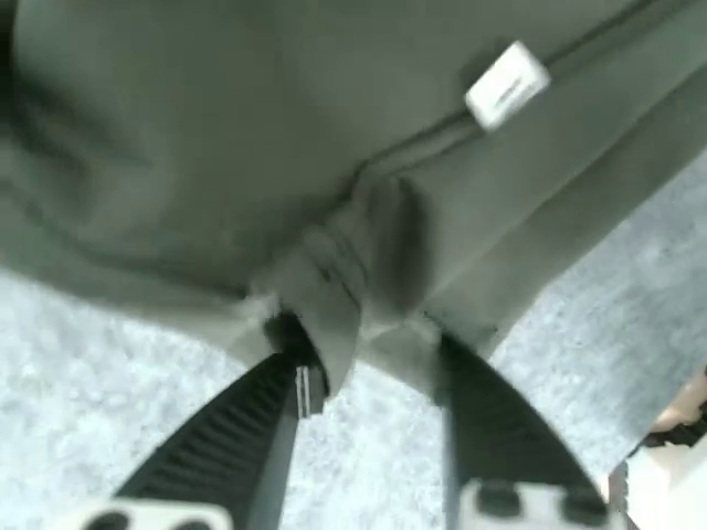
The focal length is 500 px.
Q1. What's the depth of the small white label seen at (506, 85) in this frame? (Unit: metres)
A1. 0.116 m.

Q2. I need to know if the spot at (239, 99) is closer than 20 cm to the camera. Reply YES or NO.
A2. YES.

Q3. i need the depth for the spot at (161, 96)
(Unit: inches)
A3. 4.0 in.

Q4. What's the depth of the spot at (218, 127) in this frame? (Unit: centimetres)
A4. 10.6 cm.

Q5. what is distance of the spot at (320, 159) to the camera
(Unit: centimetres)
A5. 11.6 cm.

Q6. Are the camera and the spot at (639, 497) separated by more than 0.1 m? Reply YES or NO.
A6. YES.

